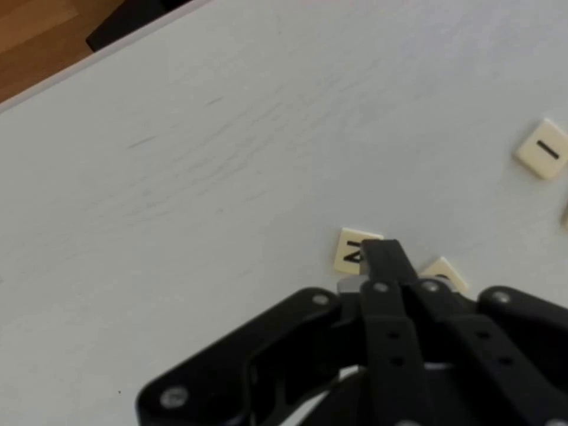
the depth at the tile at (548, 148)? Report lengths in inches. about 6.9 in
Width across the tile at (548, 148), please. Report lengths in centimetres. about 1.8 cm
